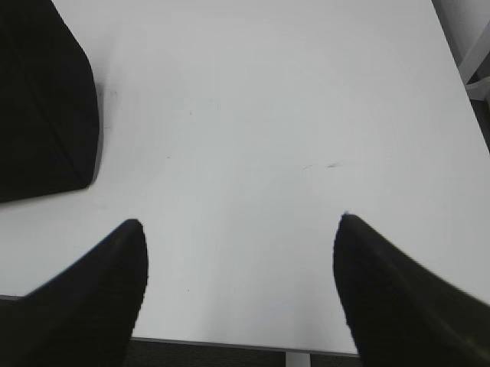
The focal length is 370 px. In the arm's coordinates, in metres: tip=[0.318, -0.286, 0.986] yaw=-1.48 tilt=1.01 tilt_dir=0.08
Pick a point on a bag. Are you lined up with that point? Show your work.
Bag: at (43, 107)
Spot straight below the gripper: (235, 349)
Gap right in the image ≈ -0.146 m
Gap up in the image ≈ 0.154 m
Image right, in the arm's axes = (cos(yaw), sin(yaw)) = (cos(-1.48), sin(-1.48)) = (0.091, -0.996)
Image up, in the arm's axes = (-sin(yaw), cos(yaw)) = (0.996, 0.091)
Move = gap right · image right + gap up · image up = -0.146 · (0.091, -0.996) + 0.154 · (0.996, 0.091) = (0.140, 0.159) m
New position = tip + move = (0.318, -0.286) + (0.140, 0.159) = (0.458, -0.127) m
Distance to move = √(0.140² + 0.159²) = 0.212 m
Lined up (within 0.02 m)? 0.212 ≥ 0.02, so no
